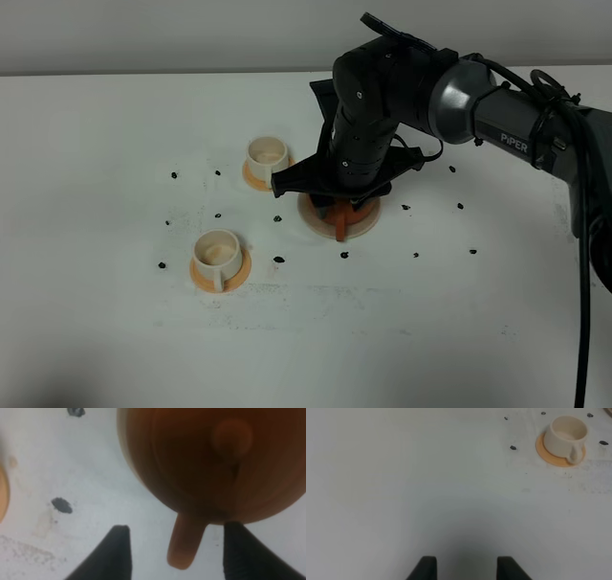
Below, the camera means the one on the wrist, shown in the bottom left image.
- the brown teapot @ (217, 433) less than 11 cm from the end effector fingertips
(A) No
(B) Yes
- B
